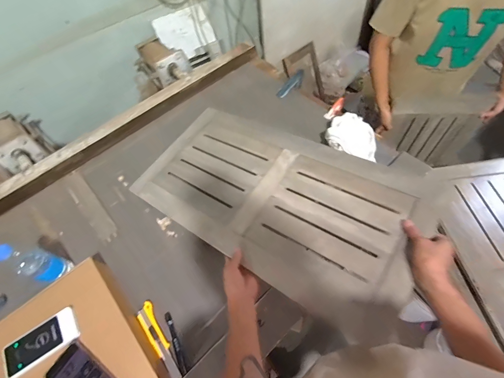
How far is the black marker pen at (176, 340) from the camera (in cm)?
62.4
